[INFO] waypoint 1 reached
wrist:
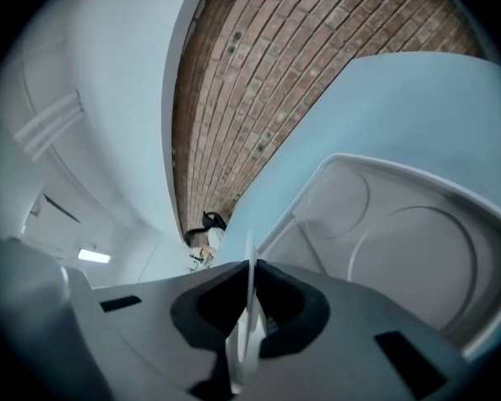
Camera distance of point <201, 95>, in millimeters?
541
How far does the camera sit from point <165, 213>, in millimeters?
1778
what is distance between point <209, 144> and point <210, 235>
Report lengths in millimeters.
814
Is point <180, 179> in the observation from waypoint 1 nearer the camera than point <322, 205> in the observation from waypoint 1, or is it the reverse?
point <322, 205> in the observation from waypoint 1
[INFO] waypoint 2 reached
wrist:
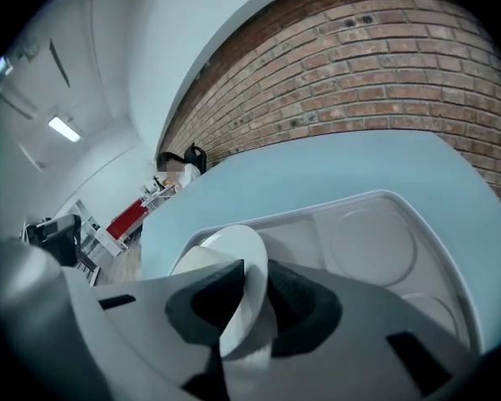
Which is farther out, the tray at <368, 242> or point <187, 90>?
point <187, 90>
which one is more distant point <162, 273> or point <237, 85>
point <237, 85>
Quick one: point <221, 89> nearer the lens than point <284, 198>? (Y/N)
N.
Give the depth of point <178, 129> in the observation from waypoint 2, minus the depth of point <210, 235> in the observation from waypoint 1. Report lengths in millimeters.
188
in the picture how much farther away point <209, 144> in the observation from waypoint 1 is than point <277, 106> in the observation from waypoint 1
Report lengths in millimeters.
285
